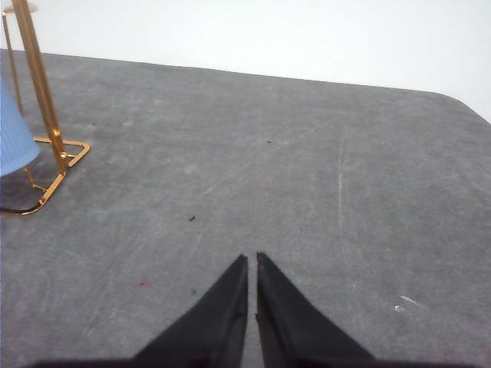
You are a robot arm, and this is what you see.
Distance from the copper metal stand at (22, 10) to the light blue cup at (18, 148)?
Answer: Close to 4.1 inches.
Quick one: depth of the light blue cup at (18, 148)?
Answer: About 10.8 inches from the camera.
